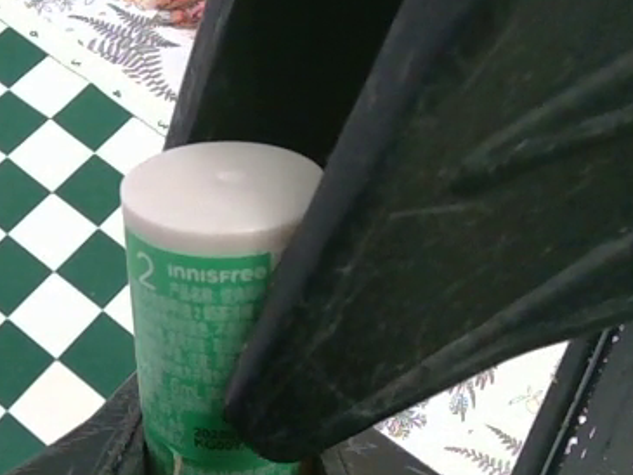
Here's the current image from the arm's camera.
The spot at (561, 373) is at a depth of 43.7 centimetres.
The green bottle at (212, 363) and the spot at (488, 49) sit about 4.4 centimetres from each other.
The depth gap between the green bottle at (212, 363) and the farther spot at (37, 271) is 32.6 centimetres.
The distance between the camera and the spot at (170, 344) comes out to 8.3 centimetres.
